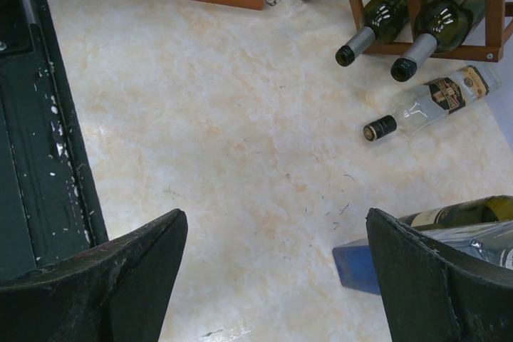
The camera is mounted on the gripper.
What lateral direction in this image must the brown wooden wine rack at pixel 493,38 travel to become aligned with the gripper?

left

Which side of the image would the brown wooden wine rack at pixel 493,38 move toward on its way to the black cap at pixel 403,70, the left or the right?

left

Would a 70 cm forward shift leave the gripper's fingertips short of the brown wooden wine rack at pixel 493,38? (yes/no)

no

